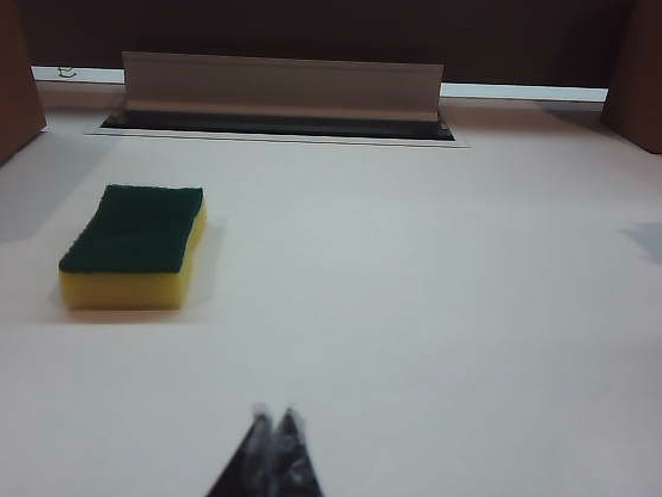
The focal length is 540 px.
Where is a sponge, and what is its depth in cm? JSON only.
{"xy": [127, 263], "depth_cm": 32.2}
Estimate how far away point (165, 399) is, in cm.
27.4
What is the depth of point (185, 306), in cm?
33.4
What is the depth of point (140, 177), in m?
0.477
